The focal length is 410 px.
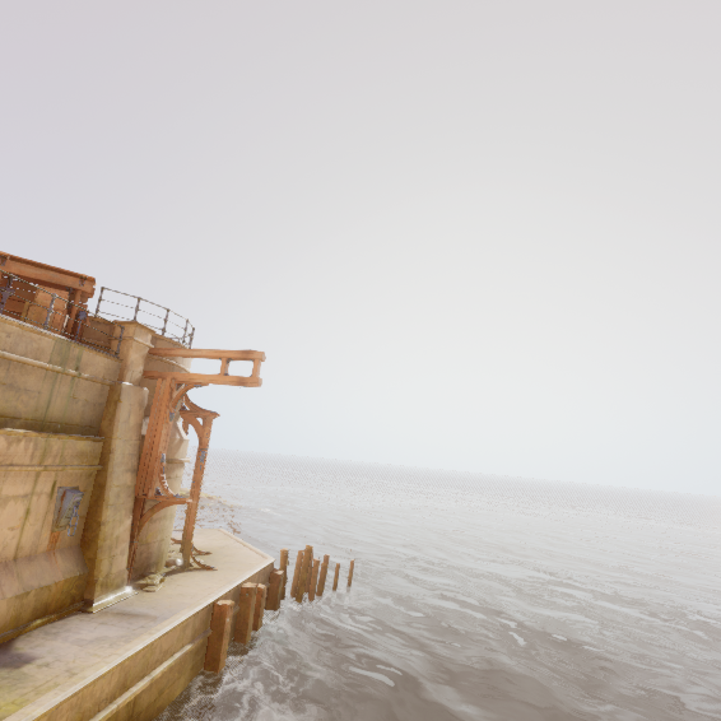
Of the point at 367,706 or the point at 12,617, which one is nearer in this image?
the point at 12,617

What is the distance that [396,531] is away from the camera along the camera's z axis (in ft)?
129

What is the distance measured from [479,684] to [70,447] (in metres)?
13.5

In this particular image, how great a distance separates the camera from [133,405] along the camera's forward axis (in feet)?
35.8

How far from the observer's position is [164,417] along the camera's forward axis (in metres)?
11.4

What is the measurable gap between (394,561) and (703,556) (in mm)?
37168

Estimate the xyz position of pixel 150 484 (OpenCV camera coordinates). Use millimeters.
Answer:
(-5765, 3416, 11015)

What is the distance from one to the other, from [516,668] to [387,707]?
220 inches

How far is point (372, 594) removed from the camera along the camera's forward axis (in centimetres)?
2014

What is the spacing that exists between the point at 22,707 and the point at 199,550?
9.30 metres

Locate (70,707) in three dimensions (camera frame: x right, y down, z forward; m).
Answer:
(-4.47, 5.35, 6.19)

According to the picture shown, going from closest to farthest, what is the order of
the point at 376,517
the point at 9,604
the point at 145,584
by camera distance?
the point at 9,604 < the point at 145,584 < the point at 376,517

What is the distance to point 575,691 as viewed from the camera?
1296 cm

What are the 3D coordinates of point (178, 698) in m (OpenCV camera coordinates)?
(-4.14, 7.68, 9.19)

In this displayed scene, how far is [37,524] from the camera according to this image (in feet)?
27.9

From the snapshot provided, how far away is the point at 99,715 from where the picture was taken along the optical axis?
6724 mm

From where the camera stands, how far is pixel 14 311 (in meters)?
10.1

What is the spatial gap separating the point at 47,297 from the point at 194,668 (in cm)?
978

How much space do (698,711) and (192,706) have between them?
571 inches

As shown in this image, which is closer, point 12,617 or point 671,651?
point 12,617

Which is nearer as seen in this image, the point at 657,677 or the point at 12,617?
the point at 12,617

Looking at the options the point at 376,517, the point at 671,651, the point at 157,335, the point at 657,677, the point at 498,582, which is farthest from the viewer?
the point at 376,517

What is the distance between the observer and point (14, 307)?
10.1 m
